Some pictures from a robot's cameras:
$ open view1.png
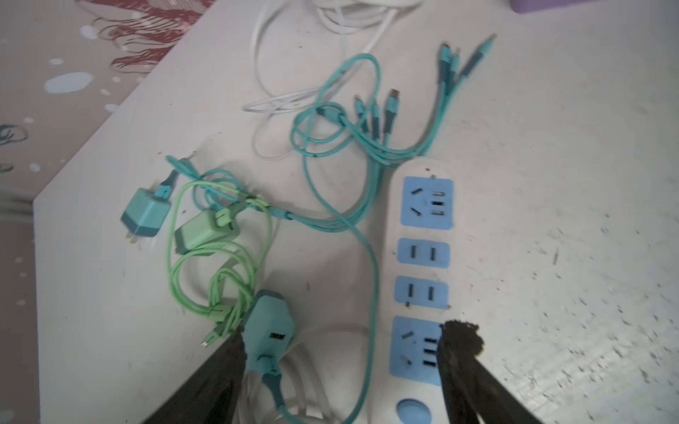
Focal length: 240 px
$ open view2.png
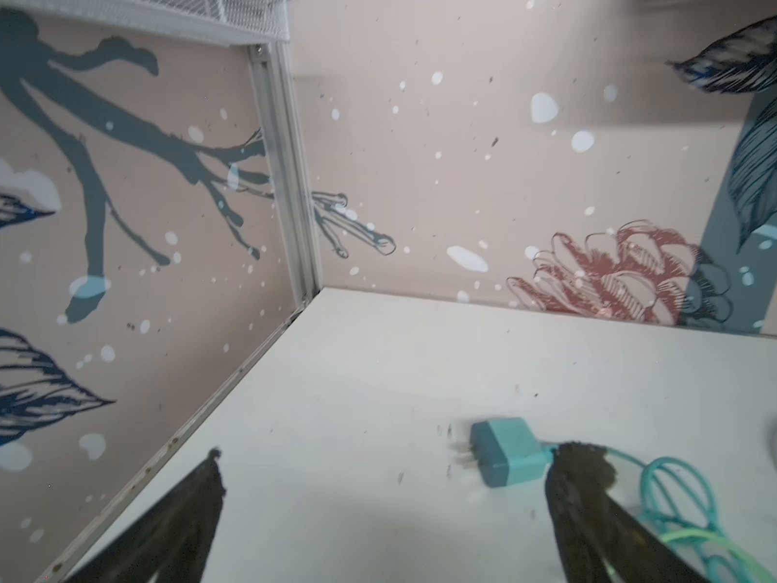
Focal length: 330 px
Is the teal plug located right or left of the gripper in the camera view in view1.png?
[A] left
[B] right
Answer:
A
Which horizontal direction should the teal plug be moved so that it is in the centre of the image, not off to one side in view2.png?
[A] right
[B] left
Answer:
B
